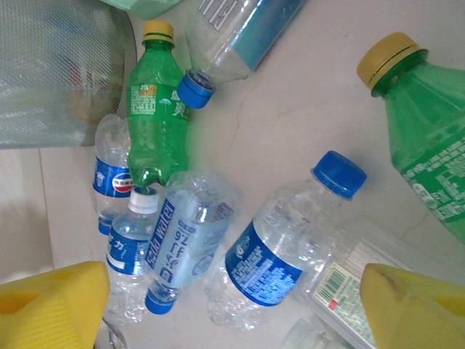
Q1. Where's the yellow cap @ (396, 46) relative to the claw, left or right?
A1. Right.

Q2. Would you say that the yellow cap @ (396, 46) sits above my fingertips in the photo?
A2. Yes.

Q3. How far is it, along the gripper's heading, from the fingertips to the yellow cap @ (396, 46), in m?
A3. 0.091 metres in the pointing direction.

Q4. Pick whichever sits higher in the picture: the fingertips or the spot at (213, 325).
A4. The fingertips are higher in the picture.

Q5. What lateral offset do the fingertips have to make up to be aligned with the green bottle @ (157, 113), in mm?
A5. 72 millimetres to the left.

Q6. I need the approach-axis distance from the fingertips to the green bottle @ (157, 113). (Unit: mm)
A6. Looks like 193 millimetres.

